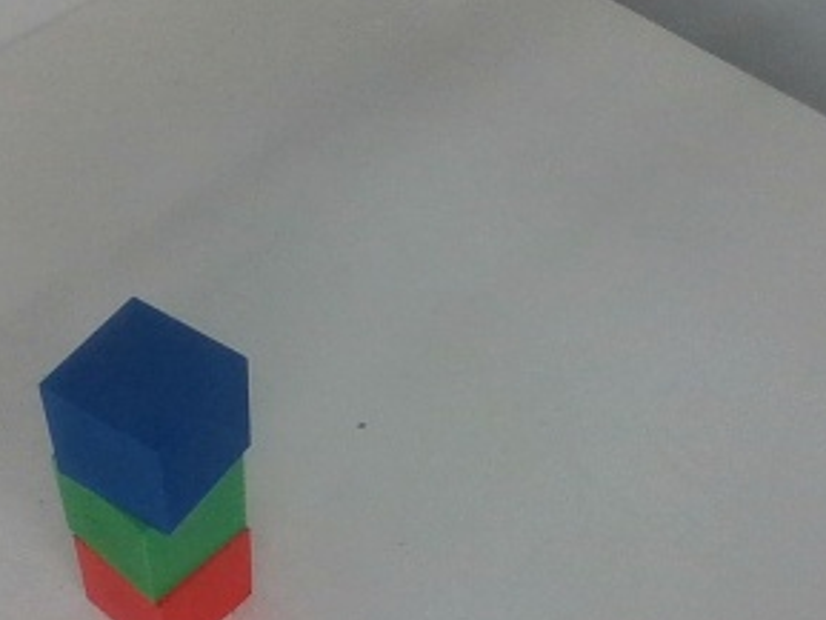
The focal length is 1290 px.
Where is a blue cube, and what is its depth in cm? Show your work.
Pixel: (144, 398)
Edges: (83, 483), (213, 341)
Size in pixels = sqrt((213 - 83)^2 + (483 - 341)^2) = 193 px
Actual size ≈ 6.8 cm
Distance from the camera = focal length * actual size / size in pixels = 1290 * 6.8 / 193 = 45.5 cm
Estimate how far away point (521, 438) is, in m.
0.612
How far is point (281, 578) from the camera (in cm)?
56.3
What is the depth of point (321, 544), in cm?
57.4
